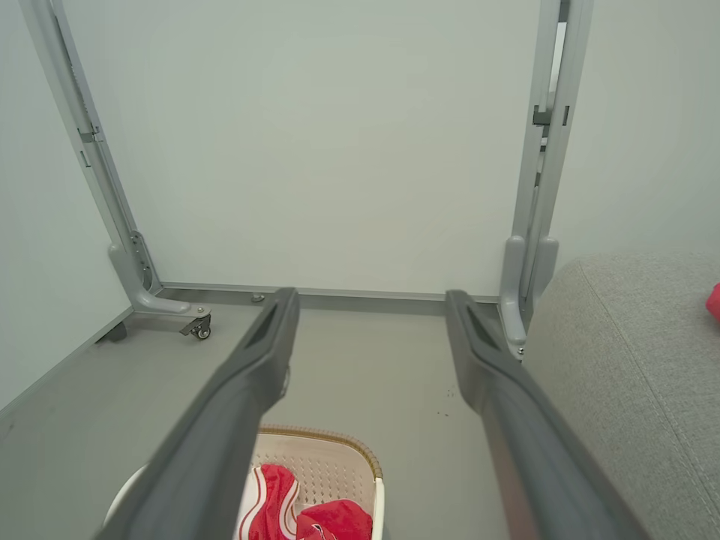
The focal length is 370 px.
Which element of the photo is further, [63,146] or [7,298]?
[63,146]

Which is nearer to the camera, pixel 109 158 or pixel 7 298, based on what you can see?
pixel 7 298

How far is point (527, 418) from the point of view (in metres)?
0.069

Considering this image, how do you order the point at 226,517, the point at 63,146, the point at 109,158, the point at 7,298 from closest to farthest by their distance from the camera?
1. the point at 226,517
2. the point at 7,298
3. the point at 63,146
4. the point at 109,158

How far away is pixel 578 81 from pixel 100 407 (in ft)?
3.697

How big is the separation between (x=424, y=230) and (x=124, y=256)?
716mm

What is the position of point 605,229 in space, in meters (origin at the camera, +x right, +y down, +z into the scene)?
(0.504, -0.084, 0.752)

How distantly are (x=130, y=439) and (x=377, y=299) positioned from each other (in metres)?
0.641

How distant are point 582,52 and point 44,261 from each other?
42.32 inches

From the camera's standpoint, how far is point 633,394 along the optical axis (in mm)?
314

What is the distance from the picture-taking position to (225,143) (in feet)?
2.692

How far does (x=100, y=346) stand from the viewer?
0.940 m

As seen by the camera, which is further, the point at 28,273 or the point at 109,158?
the point at 109,158

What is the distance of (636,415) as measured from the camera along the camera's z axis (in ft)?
0.986

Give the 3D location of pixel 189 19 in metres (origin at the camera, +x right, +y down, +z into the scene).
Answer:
(-0.337, -0.494, 0.709)

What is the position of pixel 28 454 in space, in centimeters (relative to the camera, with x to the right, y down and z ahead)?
(-62.3, 34.8, 66.1)

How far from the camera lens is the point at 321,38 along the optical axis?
0.690 m

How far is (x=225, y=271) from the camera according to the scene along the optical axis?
3.242ft

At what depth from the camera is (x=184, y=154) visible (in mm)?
850

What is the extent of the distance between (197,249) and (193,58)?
1.482 ft

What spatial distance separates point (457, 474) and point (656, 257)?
41.9 centimetres

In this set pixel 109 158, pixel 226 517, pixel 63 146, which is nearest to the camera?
pixel 226 517

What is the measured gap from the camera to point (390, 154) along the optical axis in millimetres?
767
